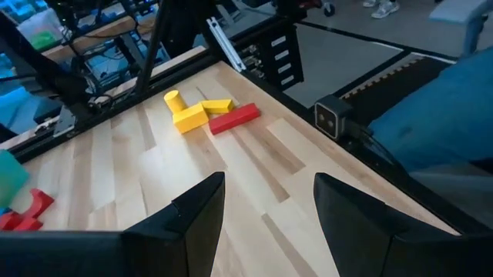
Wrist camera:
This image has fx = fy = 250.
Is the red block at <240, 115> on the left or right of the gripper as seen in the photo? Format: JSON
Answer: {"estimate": "left"}
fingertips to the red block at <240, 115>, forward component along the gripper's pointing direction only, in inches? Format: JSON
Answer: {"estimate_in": 12.8}
